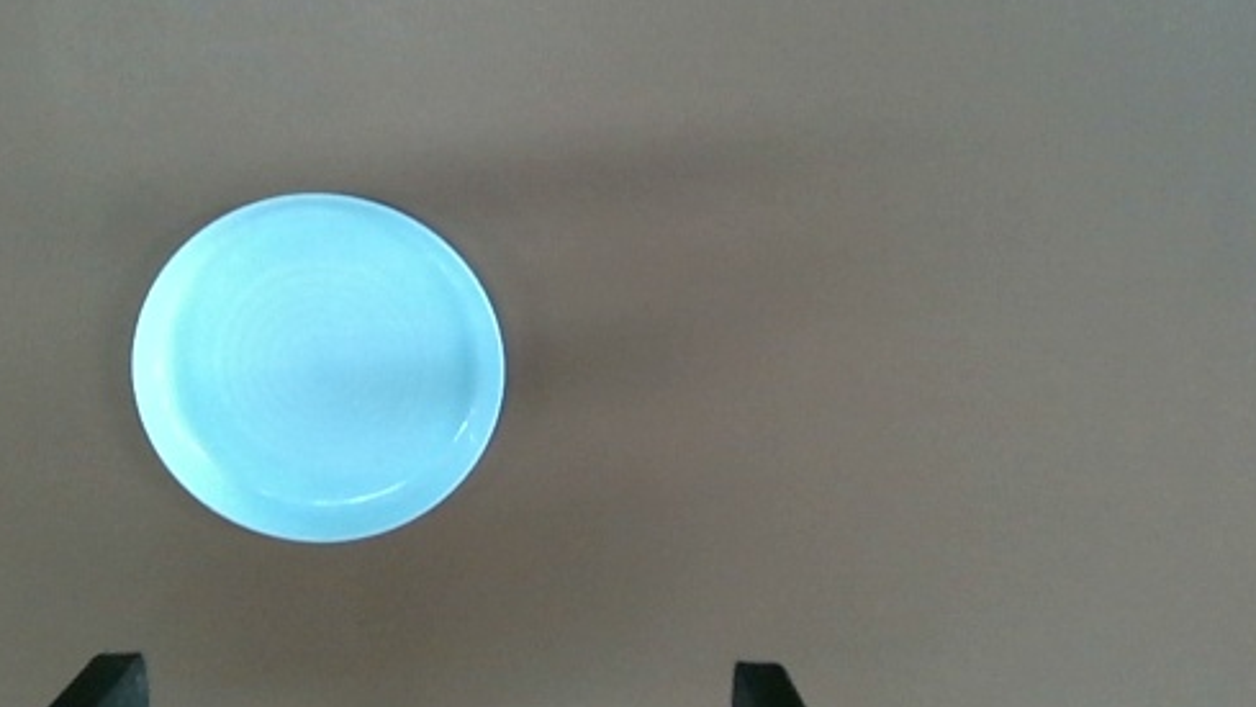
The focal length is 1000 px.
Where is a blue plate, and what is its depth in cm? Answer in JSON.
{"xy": [322, 366], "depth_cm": 51.4}
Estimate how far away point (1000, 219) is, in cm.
53.6
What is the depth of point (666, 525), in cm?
56.3
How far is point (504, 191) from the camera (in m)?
0.503
